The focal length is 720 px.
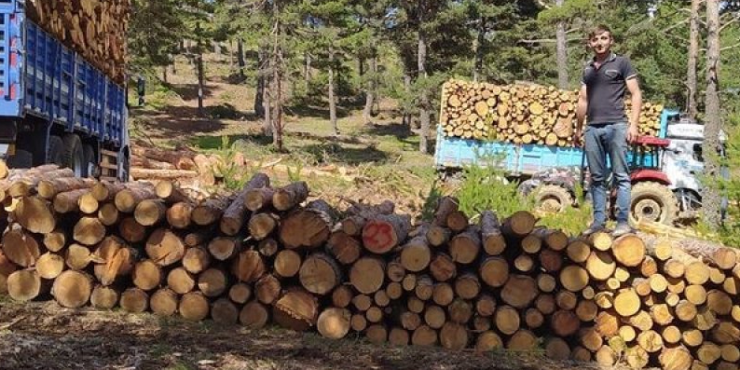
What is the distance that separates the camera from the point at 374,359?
484 centimetres

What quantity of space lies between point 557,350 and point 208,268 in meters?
2.63

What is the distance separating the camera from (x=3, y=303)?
509 centimetres

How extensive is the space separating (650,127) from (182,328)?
16.5m

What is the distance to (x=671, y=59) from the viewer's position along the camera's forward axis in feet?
120

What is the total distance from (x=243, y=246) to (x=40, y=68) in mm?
3751

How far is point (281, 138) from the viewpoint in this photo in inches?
1214

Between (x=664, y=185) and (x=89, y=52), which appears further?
(x=664, y=185)

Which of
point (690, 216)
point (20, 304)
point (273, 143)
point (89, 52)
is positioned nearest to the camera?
point (20, 304)

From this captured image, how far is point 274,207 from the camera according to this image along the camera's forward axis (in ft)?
17.4

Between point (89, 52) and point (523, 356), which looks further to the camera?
point (89, 52)

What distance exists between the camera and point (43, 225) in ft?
16.8

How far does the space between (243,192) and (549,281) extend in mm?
2394

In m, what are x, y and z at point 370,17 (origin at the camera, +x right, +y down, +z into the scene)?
(0.00, -9.07, 38.69)

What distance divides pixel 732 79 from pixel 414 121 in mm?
20130

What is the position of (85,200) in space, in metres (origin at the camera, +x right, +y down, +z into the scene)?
(-2.09, 0.12, 5.14)

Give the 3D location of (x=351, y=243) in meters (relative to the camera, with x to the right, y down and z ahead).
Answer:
(-0.14, 0.43, 5.24)

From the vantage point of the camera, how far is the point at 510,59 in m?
34.8

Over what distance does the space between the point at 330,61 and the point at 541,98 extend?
15.5m

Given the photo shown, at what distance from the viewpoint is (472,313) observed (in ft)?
17.4

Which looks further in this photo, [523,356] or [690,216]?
[690,216]

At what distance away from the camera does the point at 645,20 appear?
22831 millimetres

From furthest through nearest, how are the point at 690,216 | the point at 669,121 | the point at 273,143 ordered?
the point at 273,143
the point at 669,121
the point at 690,216
